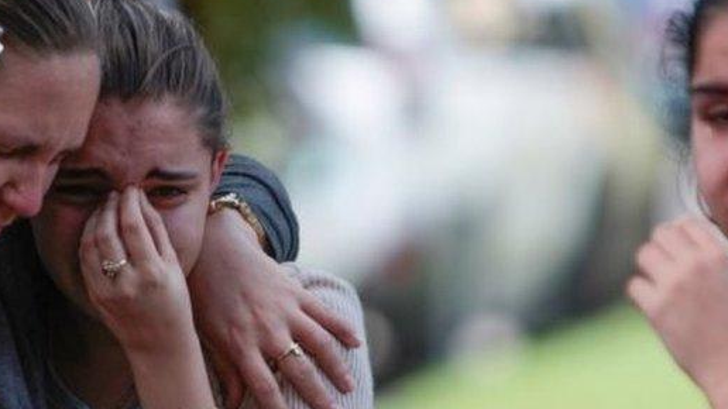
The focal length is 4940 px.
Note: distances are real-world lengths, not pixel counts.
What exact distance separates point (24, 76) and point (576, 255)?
13.6m

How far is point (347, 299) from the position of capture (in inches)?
236

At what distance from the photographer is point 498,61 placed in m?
18.3

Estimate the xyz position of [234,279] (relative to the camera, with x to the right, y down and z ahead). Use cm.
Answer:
(-15, 9, 582)

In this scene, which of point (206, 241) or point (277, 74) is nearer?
point (206, 241)

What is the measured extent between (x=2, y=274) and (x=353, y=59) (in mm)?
12474

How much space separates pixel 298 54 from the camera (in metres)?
17.0

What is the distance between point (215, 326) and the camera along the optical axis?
5755 millimetres

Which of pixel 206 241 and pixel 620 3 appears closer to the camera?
pixel 206 241

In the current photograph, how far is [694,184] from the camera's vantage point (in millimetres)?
5390

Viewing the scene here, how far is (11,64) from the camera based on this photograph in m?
5.03

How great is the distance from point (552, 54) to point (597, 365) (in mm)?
1213

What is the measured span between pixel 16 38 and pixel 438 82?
526 inches

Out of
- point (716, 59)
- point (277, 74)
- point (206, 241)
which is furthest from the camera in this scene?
point (277, 74)

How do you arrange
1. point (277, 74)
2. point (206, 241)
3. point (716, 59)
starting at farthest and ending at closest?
point (277, 74), point (206, 241), point (716, 59)

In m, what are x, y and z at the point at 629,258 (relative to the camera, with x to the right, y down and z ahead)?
(0.99, 0.20, 18.43)

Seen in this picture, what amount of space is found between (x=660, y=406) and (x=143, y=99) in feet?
42.8

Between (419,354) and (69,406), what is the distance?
13.3 metres

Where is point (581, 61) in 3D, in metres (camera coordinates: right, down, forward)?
(0.81, -0.53, 18.34)

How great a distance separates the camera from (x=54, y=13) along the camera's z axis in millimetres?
5119

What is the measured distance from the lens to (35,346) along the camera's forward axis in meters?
5.54

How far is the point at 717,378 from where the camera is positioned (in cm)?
474
